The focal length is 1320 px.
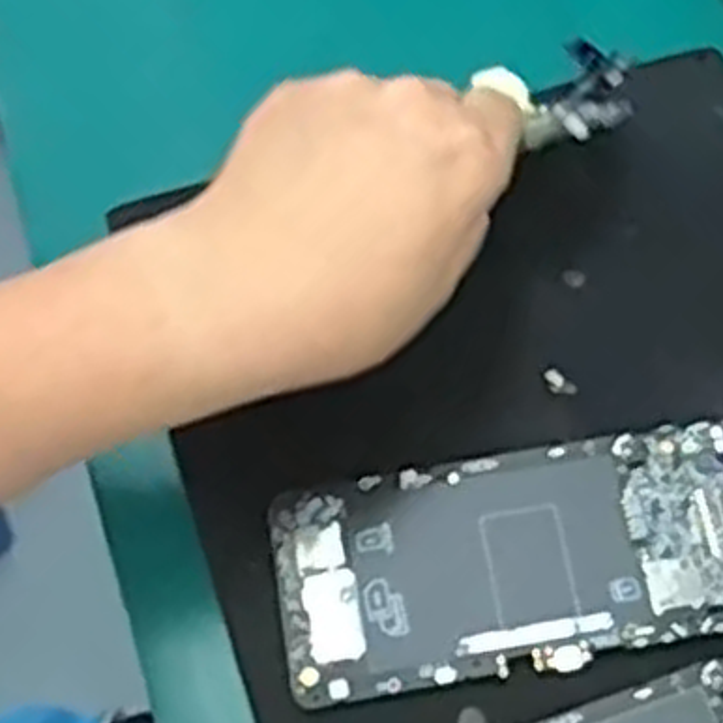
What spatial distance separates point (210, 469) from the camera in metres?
0.450

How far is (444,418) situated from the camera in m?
0.452

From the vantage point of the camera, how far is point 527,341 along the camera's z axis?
0.468 metres

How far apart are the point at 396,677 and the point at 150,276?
0.483 ft

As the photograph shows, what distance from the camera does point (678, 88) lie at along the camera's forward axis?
1.678ft

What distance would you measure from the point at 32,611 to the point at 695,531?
2.942 ft

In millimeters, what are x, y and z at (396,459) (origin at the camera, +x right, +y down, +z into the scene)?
(12, 33, 445)

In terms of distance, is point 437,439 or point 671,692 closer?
point 671,692

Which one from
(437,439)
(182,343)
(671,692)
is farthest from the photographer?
(437,439)

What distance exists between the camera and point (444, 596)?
424 millimetres

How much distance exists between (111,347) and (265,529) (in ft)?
0.354

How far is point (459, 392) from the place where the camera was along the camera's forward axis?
45.7 cm

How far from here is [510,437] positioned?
449 mm

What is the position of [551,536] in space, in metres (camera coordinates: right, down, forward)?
(0.063, 0.058, 0.431)

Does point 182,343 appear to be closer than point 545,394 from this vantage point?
Yes

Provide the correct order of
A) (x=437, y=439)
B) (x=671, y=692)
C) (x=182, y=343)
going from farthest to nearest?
(x=437, y=439)
(x=671, y=692)
(x=182, y=343)

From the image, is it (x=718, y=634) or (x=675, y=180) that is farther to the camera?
(x=675, y=180)

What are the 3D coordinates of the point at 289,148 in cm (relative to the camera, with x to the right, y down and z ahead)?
(-2.0, -6.1, 38.3)

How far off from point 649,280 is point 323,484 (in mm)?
138

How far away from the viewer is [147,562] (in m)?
0.457

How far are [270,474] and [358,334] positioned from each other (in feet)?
0.272

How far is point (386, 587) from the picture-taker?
1.400 feet

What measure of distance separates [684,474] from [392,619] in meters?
0.109
